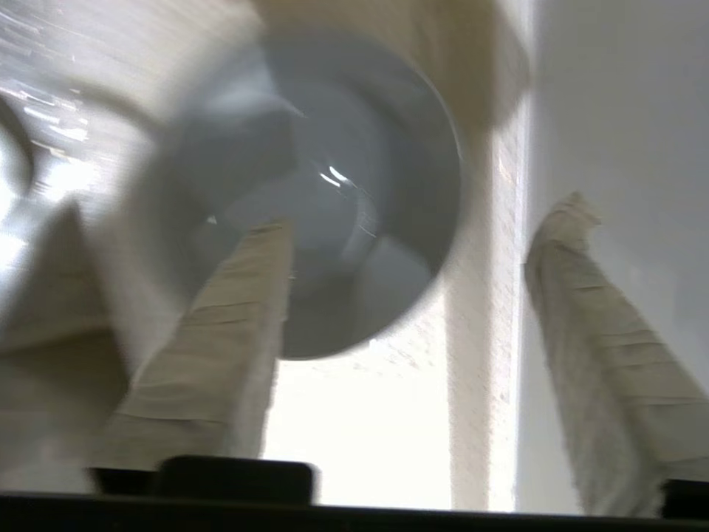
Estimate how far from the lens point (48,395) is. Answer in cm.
38.9 centimetres
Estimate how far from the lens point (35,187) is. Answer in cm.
36.8 centimetres
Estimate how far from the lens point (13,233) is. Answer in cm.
37.0 centimetres
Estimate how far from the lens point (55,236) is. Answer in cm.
38.0 centimetres
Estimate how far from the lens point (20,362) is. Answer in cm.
38.8 centimetres
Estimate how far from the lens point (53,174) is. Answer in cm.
36.9 centimetres
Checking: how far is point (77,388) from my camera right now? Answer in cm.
39.4 centimetres
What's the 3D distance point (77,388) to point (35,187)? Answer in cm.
16.4 centimetres
